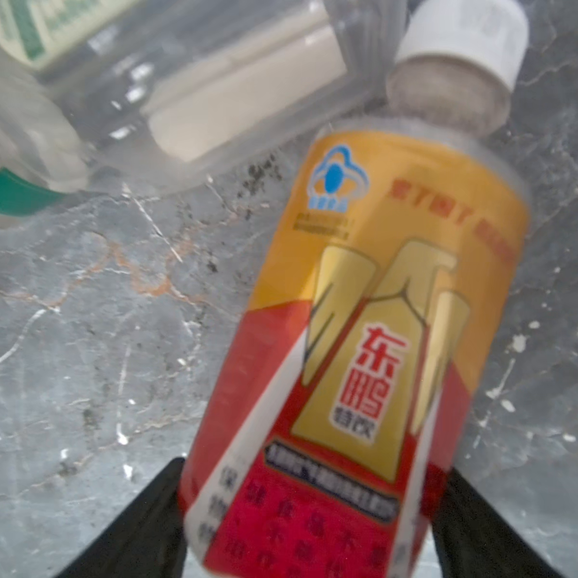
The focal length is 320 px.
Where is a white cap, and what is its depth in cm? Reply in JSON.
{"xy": [477, 31], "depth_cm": 7.1}
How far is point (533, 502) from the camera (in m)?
0.110
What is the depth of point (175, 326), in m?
0.128
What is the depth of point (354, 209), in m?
0.064
